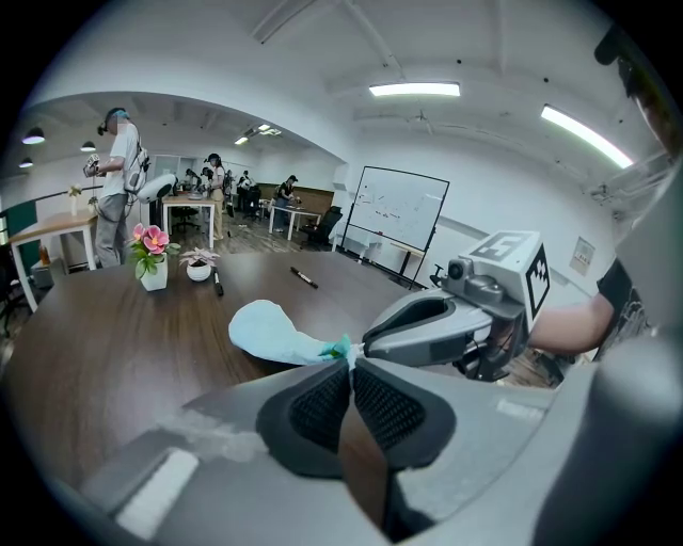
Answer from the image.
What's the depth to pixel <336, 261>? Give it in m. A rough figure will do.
The camera is 0.8 meters from pixel <336, 261>.
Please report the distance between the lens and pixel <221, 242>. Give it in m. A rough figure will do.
Its depth is about 2.4 meters.
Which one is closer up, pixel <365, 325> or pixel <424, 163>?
Pixel <365, 325> is nearer the lens.
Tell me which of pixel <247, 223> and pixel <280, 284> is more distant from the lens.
Probably pixel <247, 223>.
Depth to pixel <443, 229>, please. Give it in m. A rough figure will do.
I'd say 2.5 meters.
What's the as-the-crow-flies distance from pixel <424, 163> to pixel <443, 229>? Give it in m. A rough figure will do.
Estimated: 1.3 meters.
